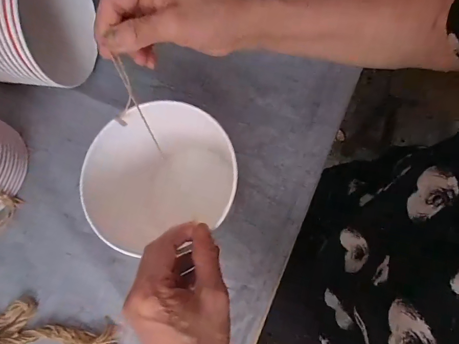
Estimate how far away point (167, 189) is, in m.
0.31
